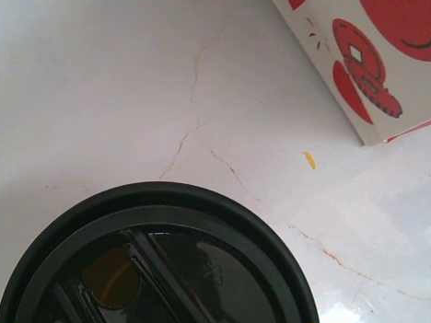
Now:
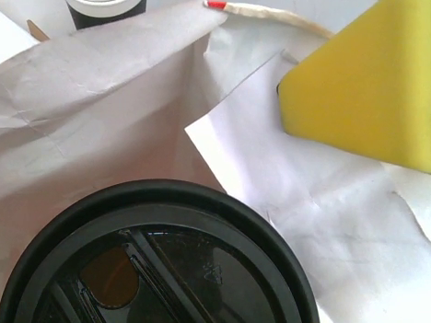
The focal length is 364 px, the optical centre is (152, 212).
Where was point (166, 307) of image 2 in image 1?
moved
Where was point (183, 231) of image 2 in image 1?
moved
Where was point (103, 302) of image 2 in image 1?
moved
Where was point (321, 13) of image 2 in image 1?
out of view
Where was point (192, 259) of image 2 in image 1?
moved
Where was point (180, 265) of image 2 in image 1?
moved
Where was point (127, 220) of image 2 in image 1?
moved
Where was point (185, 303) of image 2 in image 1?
moved
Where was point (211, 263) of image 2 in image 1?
moved
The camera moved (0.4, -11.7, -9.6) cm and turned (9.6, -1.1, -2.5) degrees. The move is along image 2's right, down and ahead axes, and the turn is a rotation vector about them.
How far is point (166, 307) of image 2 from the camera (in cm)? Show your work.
Same point in image 1: it moved, so can't triangulate
Depth ~ 8.9 cm
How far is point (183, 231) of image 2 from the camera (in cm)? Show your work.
Same point in image 1: it moved, so can't triangulate
Depth ~ 9.1 cm
